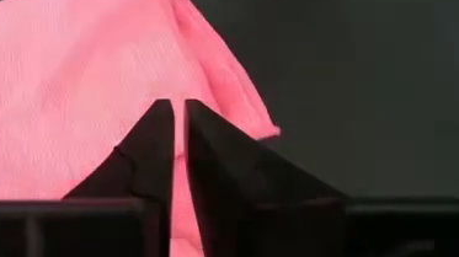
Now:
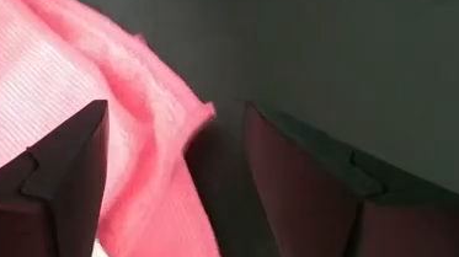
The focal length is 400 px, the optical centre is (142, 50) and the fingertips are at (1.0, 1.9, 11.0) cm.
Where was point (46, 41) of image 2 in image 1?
[170, 28]
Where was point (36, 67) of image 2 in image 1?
[159, 43]
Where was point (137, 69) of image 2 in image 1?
[232, 81]
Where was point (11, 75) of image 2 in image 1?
[139, 38]
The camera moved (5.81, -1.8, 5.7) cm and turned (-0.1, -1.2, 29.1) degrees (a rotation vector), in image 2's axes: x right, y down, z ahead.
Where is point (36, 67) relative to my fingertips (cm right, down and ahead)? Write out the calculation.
In image 1: (159, 43)
Lens distortion: small
Corrected for the turn = (159, 43) rotated by (0.1, 1.2, -29.1) degrees = (161, 33)
Shift in x = 161 - 36 = 125 px
Pixels from centre = 161 - 142 = 19 px
Depth = (focal length * move right - pixels from centre * move ahead) / shift = (400 * 5.81 - 19 * 5.7) / 125 = (2324 - 108.3) / 125 = 2215.7 / 125 = 17.7 cm
Right of the camera = (x - centre x) * depth / focal length = (36 - 142) * 17.7 / 400 = -4.7 cm
Down from the camera = (y - centre y) * depth / focal length = (67 - 50) * 17.7 / 400 = 0.8 cm
Offset = (right, down, depth) - fingertips = (-4.7, 0.8, 17.7) - (1.0, 1.9, 11.0) = (-5.7, -1.1, 6.7) cm
If I closed now, would that point be between the fingertips? no
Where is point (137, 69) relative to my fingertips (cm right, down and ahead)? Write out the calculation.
In image 1: (232, 81)
Lens distortion: small
Corrected for the turn = (232, 81) rotated by (0.1, 1.2, -29.1) degrees = (244, 30)
Shift in x = 244 - 137 = 107 px
Pixels from centre = 244 - 142 = 102 px
Depth = (focal length * move right - pixels from centre * move ahead) / shift = (400 * 5.81 - 102 * 5.7) / 107 = (2324 - 581.4) / 107 = 1742.6 / 107 = 16.3 cm
Right of the camera = (x - centre x) * depth / focal length = (137 - 142) * 16.3 / 400 = -0.2 cm
Down from the camera = (y - centre y) * depth / focal length = (69 - 50) * 16.3 / 400 = 0.8 cm
Offset = (right, down, depth) - fingertips = (-0.2, 0.8, 16.3) - (1.0, 1.9, 11.0) = (-1.2, -1.1, 5.3) cm
If I closed now, would that point be between the fingertips? no
